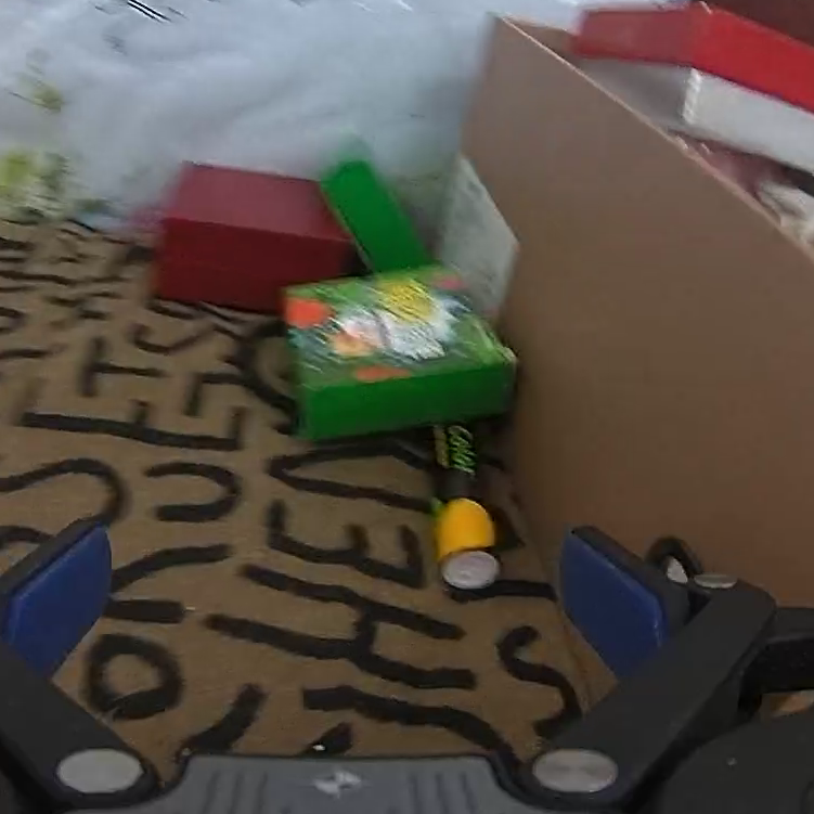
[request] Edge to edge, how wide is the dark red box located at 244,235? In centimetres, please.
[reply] Somewhere near 7 centimetres.
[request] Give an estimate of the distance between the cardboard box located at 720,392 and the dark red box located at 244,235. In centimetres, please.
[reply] Roughly 19 centimetres in a straight line.
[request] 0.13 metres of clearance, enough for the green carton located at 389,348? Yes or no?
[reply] Yes
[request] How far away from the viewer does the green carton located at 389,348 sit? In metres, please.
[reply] It's about 0.25 metres away.
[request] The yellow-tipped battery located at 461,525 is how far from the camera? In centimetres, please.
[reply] Its depth is about 21 centimetres.
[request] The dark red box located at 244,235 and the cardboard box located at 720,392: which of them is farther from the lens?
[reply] The dark red box.
